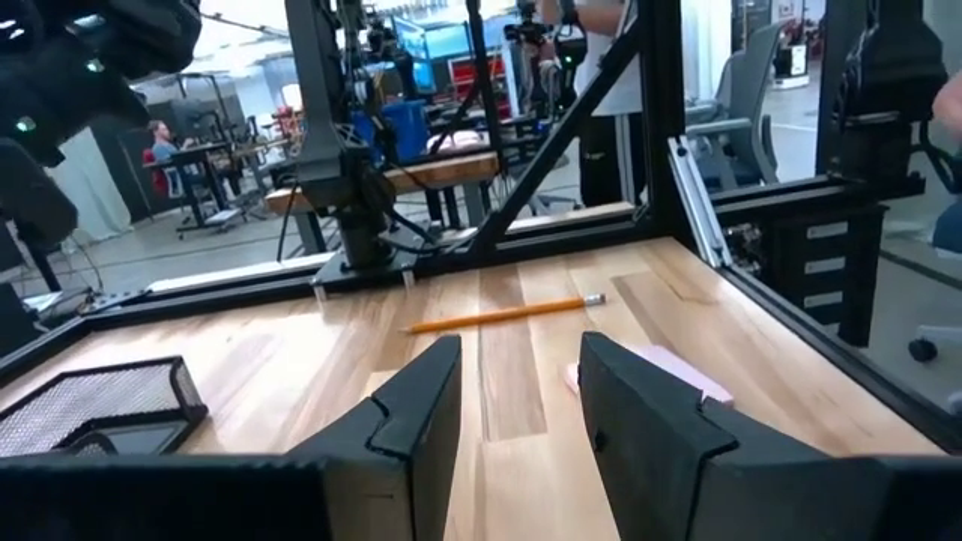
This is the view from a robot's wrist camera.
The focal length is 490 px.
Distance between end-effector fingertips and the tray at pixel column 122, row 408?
39.9cm

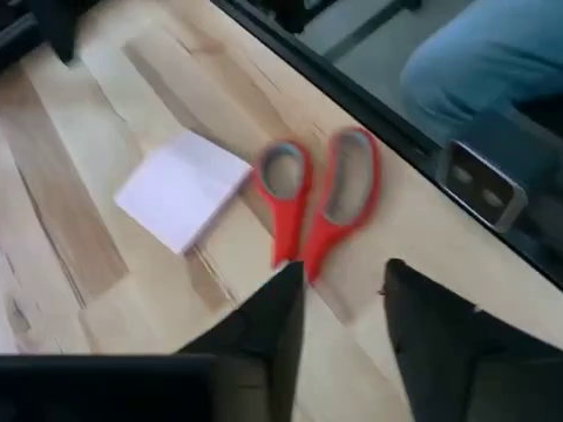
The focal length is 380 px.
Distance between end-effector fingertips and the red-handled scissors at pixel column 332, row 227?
12.1cm

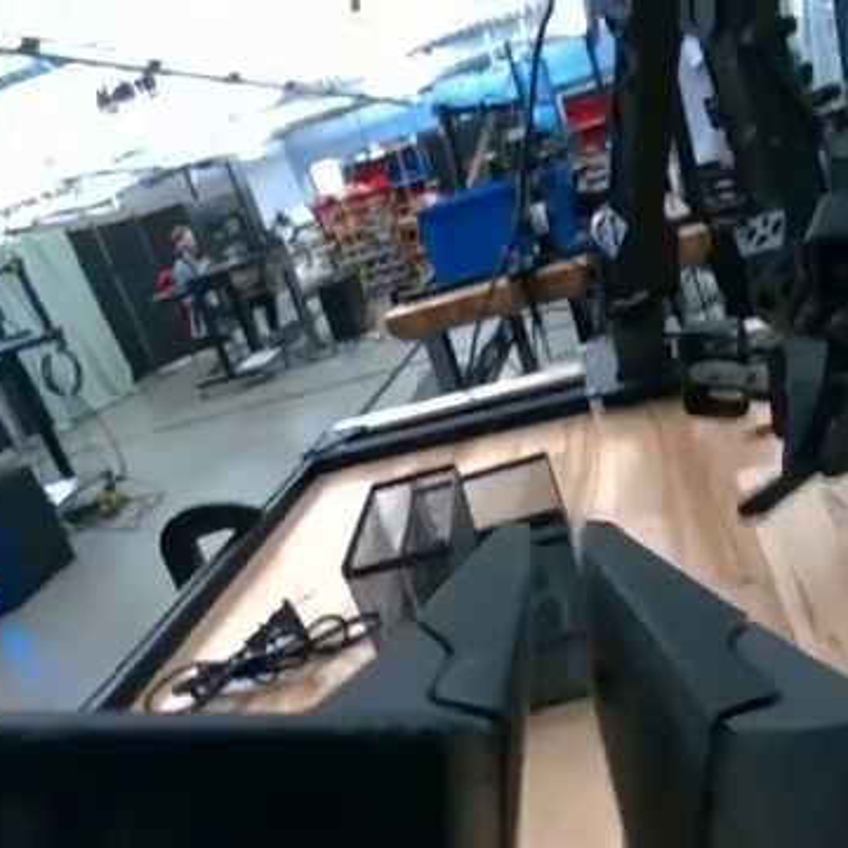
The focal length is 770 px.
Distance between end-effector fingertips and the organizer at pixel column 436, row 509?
30.5cm

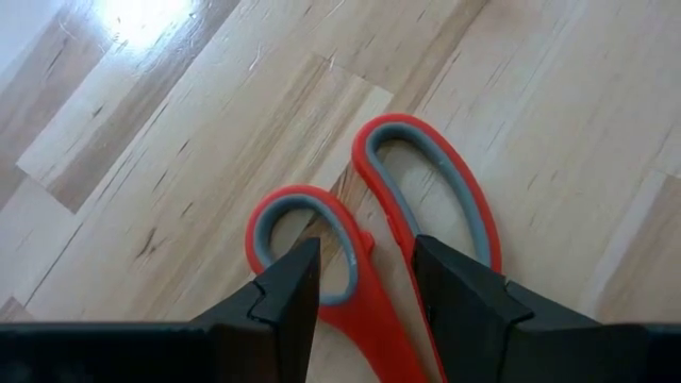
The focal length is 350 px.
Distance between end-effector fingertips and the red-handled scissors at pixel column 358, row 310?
2.3cm

